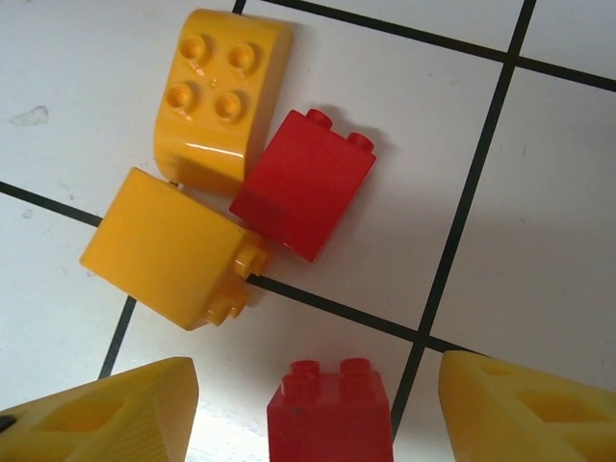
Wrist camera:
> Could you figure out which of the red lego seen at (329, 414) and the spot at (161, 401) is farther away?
The red lego seen at (329, 414).
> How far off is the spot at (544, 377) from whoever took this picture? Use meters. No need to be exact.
0.07 meters.
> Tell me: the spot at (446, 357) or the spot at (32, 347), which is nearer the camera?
The spot at (446, 357).
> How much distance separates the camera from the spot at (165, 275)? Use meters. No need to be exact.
0.10 meters.
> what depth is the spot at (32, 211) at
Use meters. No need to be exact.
0.14 meters.
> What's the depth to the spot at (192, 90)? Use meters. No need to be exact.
0.12 meters.
